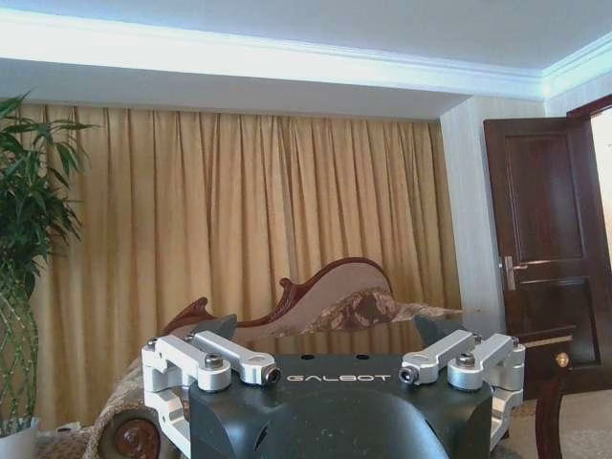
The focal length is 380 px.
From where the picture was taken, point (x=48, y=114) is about 2.72 meters away.
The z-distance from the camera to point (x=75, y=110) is 2.77 meters.
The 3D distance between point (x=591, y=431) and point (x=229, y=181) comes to 2.90 meters.
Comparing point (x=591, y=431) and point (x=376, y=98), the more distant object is point (x=376, y=98).
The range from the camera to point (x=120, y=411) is 1.37 meters.
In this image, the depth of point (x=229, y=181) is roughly 3.08 meters.
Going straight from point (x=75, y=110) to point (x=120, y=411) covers 2.35 meters.
